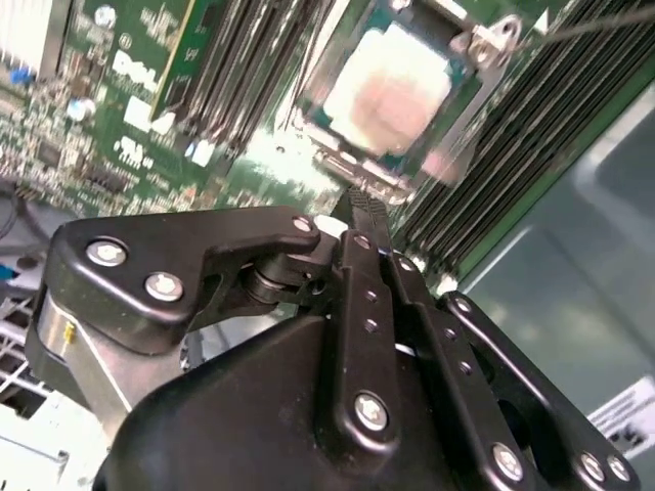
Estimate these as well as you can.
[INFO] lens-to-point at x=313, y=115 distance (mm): 183
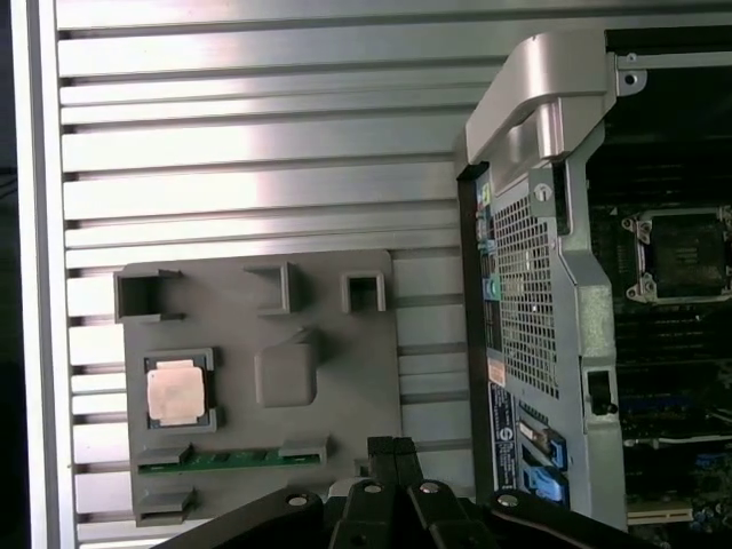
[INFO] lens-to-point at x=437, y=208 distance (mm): 377
